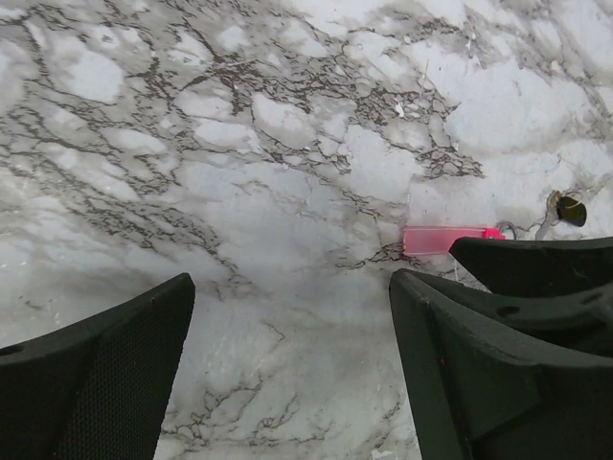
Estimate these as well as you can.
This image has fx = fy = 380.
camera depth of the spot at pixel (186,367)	18.3 cm
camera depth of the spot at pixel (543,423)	5.8 cm
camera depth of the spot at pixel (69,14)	15.6 cm
